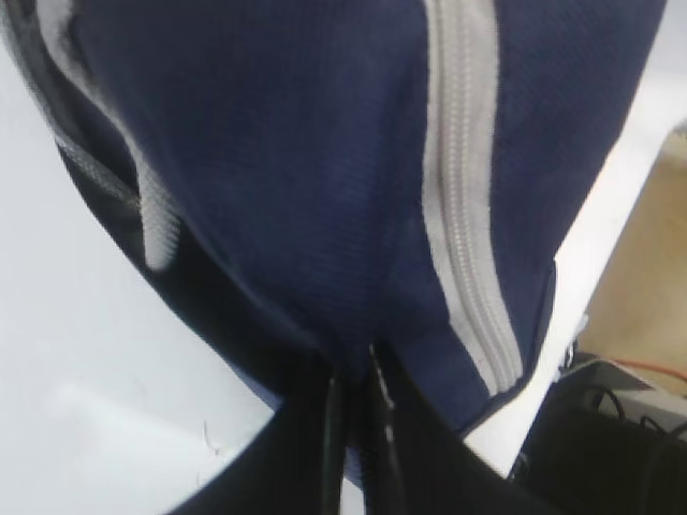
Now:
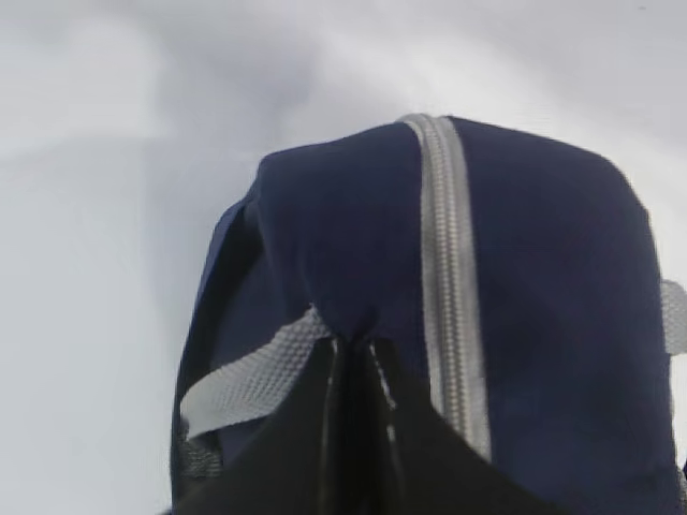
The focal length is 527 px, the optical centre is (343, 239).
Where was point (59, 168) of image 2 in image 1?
out of view
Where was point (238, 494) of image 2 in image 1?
on the gripper
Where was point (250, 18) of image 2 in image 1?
out of view
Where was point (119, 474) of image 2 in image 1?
out of view
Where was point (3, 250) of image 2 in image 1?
out of view
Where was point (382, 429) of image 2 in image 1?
on the gripper
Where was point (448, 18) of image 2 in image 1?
out of view
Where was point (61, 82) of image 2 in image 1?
out of view
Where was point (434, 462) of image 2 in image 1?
on the gripper
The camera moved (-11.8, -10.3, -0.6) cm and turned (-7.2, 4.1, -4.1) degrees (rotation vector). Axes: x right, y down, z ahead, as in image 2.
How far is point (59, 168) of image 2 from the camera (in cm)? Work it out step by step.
In image 1: out of view, so can't triangulate
Depth by eye ≈ 32.1 cm
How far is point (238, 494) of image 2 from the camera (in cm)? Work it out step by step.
In image 1: it moves with the camera, so can't triangulate
Depth by eye ≈ 6.4 cm
